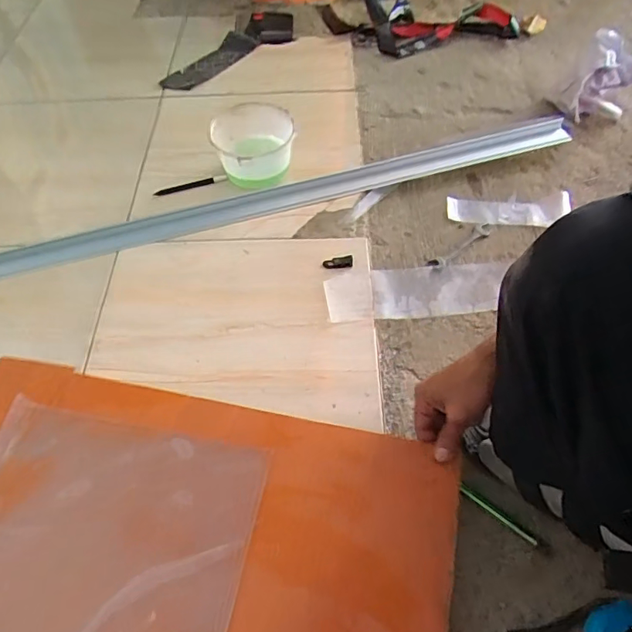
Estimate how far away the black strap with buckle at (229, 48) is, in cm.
110.6
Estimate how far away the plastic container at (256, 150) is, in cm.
86.0
